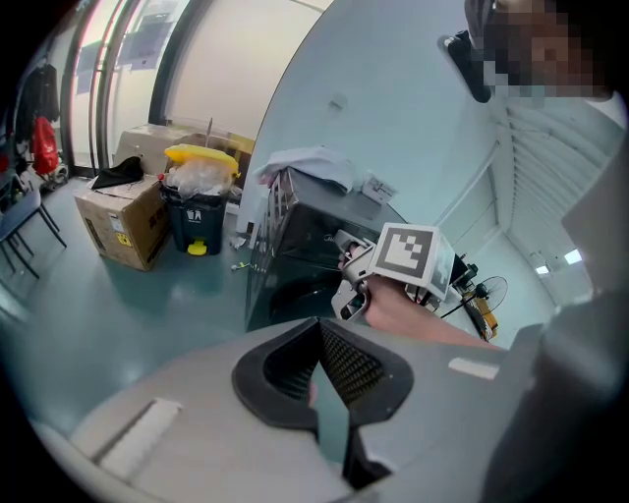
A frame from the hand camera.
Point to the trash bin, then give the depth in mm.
x=196, y=208, 630 mm
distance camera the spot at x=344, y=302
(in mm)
204 mm
